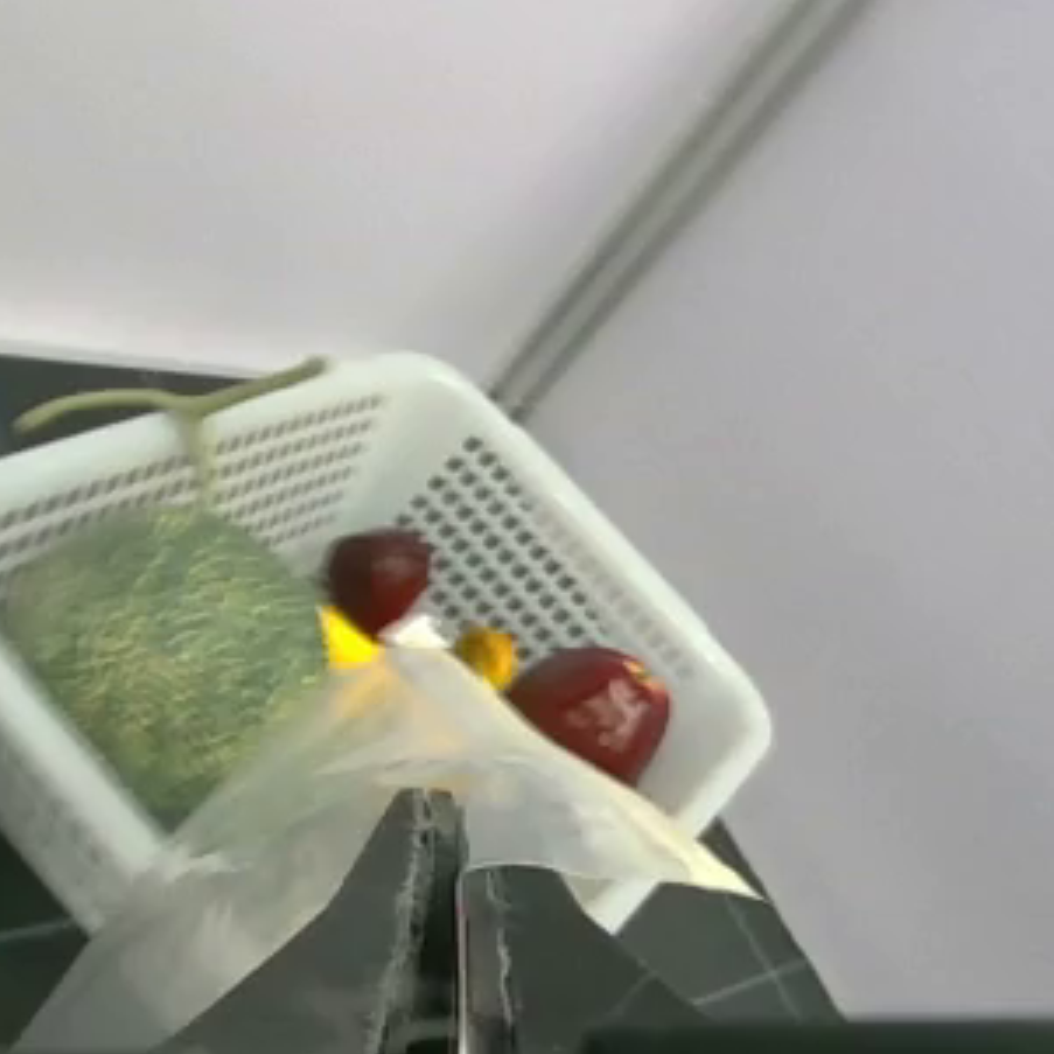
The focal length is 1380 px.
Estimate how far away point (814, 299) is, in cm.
77.6
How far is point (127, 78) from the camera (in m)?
0.604
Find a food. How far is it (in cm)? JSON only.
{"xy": [597, 698], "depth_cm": 62.6}
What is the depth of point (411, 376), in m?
0.669
